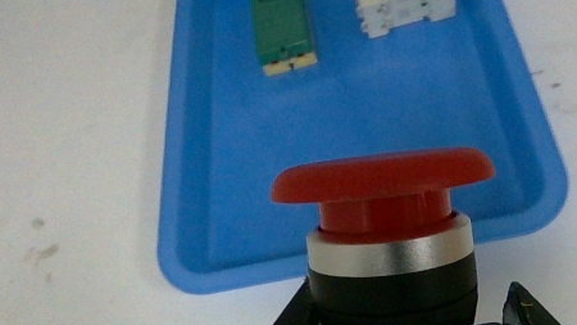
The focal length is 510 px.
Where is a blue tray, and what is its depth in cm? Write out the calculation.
Location: (445, 82)
Endpoints: (167, 120), (521, 54)
Size in the image = √((521 − 167)² + (120 − 54)²) = 360 px
Physical size ≈ 26.9 cm
Depth = focal length × physical size ÷ size in the image = 510 × 26.9 ÷ 360 = 38.1 cm
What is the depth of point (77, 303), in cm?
36.5
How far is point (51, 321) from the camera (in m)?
0.36
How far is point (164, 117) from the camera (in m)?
0.43
